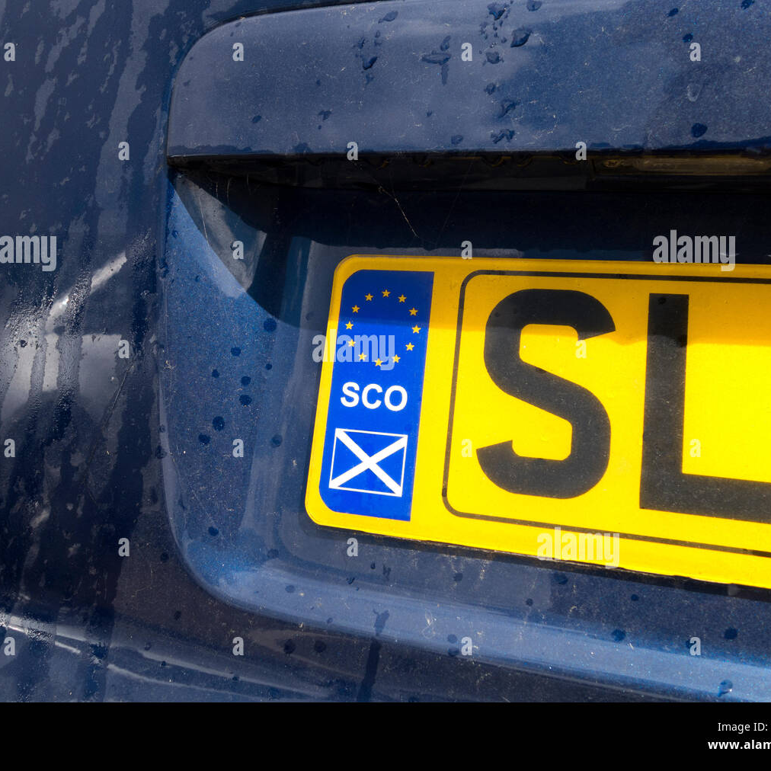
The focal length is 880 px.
Report the depth value at the black letter on plate at (670,435). 30.9cm.
Tell me the distance from the viewpoint to pixel (53,542). 34.4cm.
Give the depth of pixel (368,582) relative to the camera. 33.2cm.
What's the distance from my viewpoint to pixel (511,403)? 32.3cm.
